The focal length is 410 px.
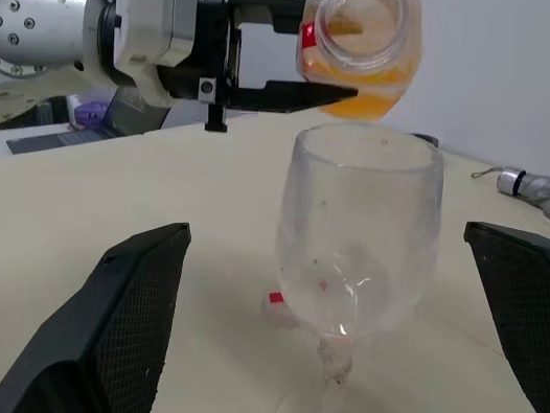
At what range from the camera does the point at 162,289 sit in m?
0.083

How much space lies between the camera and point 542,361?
2.84 inches

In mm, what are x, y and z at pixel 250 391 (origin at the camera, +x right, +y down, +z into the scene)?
(-15, 114, 256)

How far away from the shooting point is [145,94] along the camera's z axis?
0.750ft

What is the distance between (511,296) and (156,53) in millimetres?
178

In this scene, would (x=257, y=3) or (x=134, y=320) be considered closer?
(x=134, y=320)

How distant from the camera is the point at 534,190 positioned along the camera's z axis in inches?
19.60

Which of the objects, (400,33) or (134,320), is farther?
(400,33)

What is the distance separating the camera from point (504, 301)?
0.085 meters

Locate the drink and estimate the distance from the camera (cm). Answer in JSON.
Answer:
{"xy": [369, 92], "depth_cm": 20.5}

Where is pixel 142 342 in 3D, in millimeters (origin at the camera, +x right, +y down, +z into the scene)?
(-23, 24, 73)

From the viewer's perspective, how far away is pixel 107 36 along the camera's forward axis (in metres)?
0.218

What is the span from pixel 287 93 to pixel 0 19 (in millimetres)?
158

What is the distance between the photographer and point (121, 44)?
191mm

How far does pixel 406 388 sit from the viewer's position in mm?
258

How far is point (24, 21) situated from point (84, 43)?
34 millimetres

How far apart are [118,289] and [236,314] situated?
0.846 ft

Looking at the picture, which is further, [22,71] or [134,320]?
[22,71]
